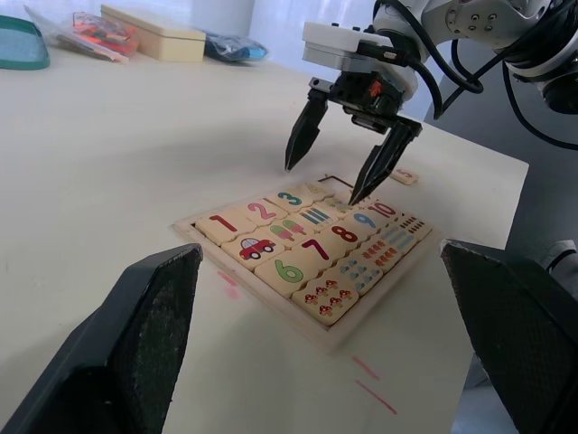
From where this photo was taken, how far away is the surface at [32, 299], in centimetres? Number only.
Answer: 15.5
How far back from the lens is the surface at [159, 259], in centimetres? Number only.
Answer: 8.2
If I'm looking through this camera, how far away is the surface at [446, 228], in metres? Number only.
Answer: 0.344
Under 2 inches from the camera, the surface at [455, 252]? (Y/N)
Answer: N.
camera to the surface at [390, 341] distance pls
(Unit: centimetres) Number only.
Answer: 19.5
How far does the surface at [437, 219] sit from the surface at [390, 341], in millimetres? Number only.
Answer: 196
